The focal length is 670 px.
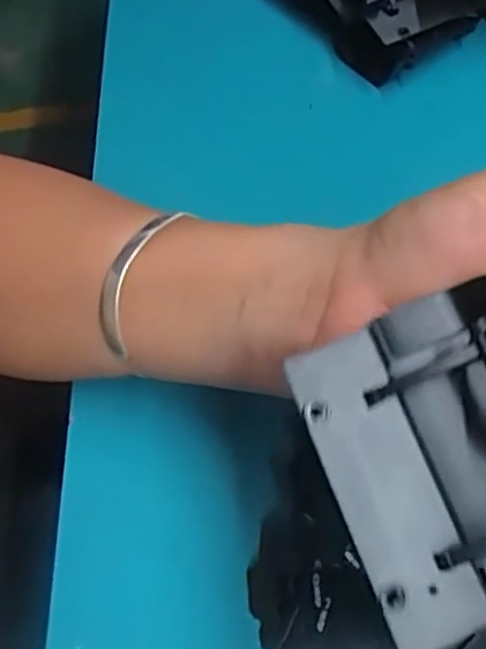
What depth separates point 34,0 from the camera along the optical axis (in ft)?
5.119

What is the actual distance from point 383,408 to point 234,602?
12.0 centimetres

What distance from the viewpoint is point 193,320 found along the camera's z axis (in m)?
0.233

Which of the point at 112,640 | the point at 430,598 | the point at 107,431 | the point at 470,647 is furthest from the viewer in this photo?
the point at 107,431

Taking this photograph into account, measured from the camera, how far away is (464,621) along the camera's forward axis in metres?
0.154

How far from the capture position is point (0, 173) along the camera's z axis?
11.45 inches

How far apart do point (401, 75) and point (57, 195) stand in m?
0.203

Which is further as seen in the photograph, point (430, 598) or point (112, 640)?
point (112, 640)

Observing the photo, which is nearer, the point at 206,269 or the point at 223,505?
the point at 206,269

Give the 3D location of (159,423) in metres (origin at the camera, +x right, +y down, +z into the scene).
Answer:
(-0.032, 0.039, 0.282)

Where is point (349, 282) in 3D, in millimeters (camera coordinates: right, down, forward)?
(33, -13, 202)

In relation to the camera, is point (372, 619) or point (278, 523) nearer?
point (372, 619)

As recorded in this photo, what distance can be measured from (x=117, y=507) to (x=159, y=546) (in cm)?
2.3

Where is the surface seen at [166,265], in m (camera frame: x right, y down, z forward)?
(-0.025, -0.021, 0.237)

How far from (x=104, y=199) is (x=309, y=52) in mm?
200

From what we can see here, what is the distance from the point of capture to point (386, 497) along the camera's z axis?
161 millimetres

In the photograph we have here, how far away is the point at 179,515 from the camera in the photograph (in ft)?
0.877

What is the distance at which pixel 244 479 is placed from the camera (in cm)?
26.7

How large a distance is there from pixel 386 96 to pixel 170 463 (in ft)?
0.807

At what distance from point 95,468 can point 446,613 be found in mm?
162

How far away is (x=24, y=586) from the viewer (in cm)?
39.5

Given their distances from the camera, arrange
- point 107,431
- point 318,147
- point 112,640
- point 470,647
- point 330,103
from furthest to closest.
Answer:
point 318,147 → point 330,103 → point 107,431 → point 112,640 → point 470,647

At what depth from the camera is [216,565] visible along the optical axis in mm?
256
